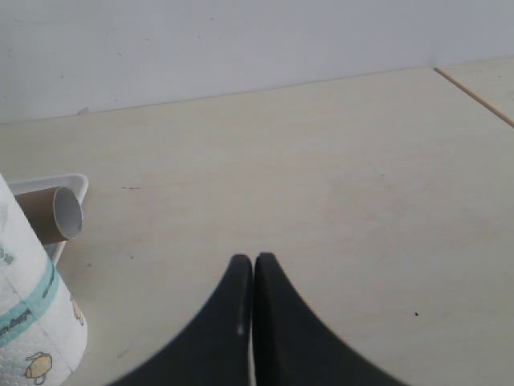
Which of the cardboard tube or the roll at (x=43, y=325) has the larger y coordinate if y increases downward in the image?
the roll
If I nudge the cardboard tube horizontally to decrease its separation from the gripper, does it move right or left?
right
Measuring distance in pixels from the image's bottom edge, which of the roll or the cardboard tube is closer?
the roll
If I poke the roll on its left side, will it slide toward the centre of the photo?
yes
